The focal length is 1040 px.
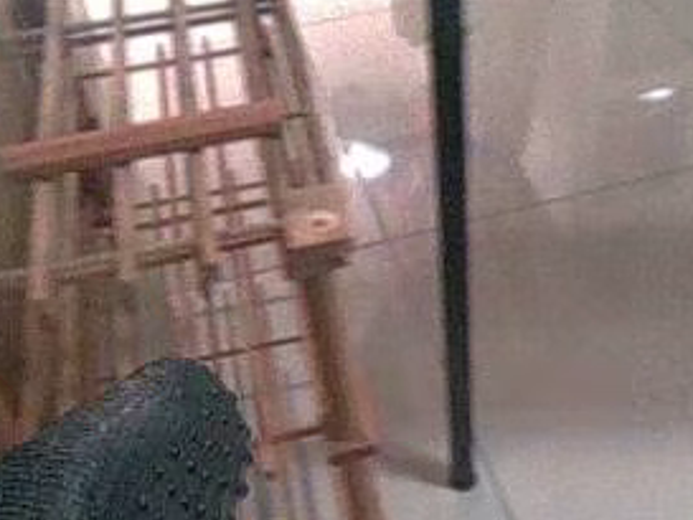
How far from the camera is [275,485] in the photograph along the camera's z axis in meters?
0.942

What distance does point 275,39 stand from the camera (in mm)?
780

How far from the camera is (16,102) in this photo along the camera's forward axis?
2.679ft

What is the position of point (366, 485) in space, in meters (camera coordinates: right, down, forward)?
(0.016, 0.172, 0.776)

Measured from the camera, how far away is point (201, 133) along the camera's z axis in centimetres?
66.0

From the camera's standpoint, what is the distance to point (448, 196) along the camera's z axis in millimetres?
740

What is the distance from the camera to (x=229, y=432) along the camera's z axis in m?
0.100

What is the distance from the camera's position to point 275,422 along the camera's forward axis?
3.039 feet

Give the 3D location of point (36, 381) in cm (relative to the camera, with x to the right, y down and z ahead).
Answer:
(-19.7, 8.0, 69.0)

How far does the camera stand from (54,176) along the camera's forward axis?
2.158 feet

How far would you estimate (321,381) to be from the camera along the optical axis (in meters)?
0.690

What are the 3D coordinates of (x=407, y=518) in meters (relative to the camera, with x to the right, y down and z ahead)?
(0.056, 0.236, 0.923)
